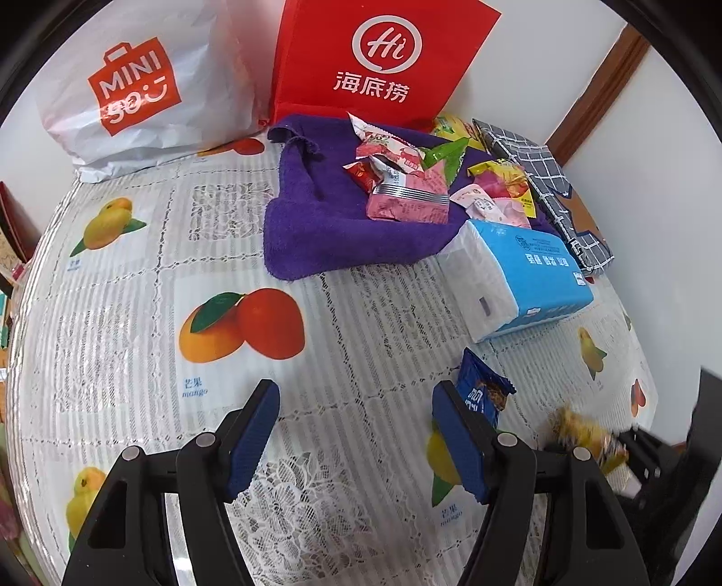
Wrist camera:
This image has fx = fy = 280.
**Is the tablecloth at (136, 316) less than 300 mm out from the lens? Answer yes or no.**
yes

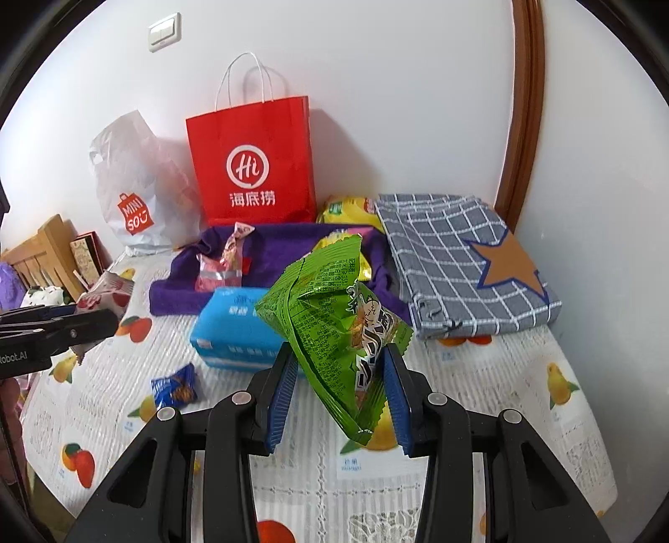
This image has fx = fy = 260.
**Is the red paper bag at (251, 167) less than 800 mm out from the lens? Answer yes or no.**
yes

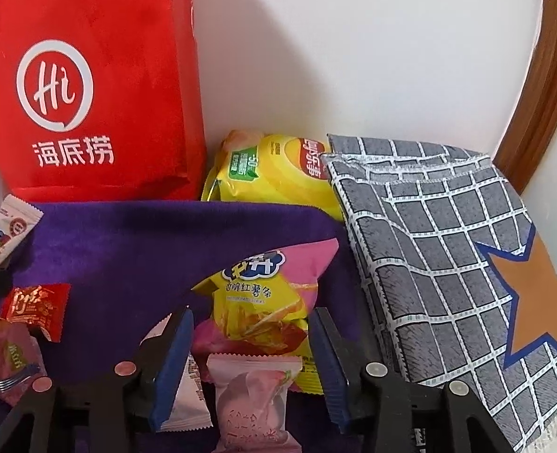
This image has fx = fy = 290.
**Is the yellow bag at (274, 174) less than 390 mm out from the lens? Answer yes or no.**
yes

